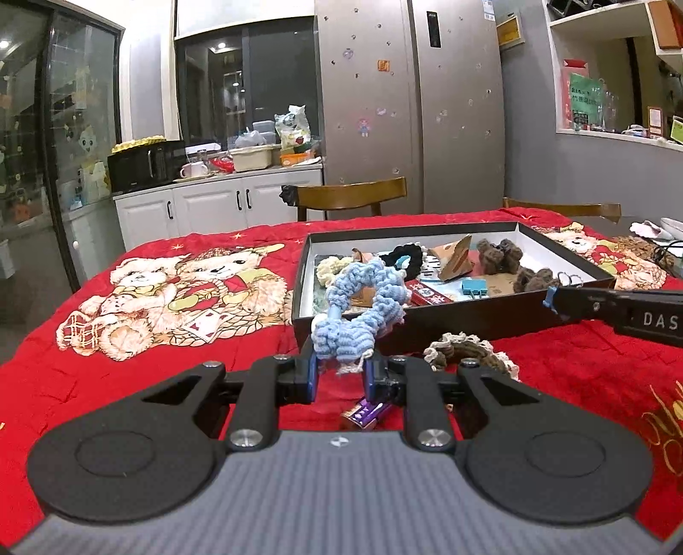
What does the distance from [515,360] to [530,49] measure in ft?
5.36

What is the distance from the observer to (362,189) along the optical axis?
1169 millimetres

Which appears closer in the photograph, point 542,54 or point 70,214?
point 542,54

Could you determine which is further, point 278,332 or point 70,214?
point 70,214

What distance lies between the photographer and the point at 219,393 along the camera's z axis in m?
0.09

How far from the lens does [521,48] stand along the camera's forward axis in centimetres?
114.1

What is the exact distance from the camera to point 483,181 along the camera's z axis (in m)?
1.48

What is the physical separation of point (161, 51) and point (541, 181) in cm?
259.7

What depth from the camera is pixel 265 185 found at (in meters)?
1.76

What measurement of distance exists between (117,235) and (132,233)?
0.846 ft

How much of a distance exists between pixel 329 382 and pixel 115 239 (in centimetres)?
231.3

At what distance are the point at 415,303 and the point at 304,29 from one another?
2296 mm

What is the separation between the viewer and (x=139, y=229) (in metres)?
1.77

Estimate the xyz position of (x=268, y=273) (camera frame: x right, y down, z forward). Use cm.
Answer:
(-9.7, 0.6, 41.3)

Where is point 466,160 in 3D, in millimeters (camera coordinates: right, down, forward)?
(615, -533, 1431)

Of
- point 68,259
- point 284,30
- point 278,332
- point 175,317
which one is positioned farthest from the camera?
point 284,30

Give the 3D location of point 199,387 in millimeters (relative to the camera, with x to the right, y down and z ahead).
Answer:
(-40, 33, 80)

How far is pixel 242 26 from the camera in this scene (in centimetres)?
173.3

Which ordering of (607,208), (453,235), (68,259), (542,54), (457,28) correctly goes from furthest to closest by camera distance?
(68,259) > (457,28) > (542,54) > (607,208) > (453,235)

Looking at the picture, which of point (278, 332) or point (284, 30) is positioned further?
point (284, 30)

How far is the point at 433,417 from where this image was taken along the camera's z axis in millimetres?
67

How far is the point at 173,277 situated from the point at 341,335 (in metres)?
0.39

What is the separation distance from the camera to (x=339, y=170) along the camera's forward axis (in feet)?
4.63
